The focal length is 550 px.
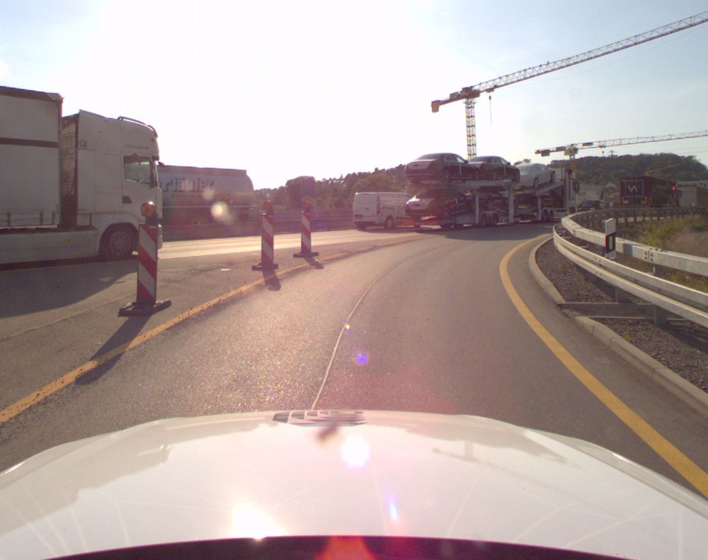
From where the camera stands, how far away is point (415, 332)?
6.67 m

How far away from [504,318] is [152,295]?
477 cm

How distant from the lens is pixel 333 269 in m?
12.2

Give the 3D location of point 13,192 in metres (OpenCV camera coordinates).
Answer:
(-7.60, -1.91, 11.66)

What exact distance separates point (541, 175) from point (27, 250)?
31836 millimetres

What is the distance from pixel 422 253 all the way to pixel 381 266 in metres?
3.21

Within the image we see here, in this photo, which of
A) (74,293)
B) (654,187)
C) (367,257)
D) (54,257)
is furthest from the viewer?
(654,187)

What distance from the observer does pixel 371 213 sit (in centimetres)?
2873

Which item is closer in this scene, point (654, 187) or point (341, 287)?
point (341, 287)

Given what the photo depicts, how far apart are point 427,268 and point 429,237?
1040 centimetres

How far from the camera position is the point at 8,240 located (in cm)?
1171

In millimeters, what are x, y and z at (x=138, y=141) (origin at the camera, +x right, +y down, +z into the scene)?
(-5760, -3634, 14048)

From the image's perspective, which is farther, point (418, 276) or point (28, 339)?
point (418, 276)

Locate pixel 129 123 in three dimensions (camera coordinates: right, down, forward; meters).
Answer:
(-5.97, -4.08, 13.90)

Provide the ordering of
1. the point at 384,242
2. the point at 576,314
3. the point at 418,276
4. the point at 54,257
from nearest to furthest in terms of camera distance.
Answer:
the point at 576,314 → the point at 418,276 → the point at 54,257 → the point at 384,242

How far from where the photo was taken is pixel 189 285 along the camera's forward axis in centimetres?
977

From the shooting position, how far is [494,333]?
264 inches

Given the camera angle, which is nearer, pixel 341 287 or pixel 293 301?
pixel 293 301

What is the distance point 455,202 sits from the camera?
27.8 metres

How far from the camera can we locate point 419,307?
8.09 meters

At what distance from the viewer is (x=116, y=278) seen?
10526 millimetres

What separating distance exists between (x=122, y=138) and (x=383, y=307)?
9.38 metres

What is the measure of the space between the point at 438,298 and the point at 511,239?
13.1 metres
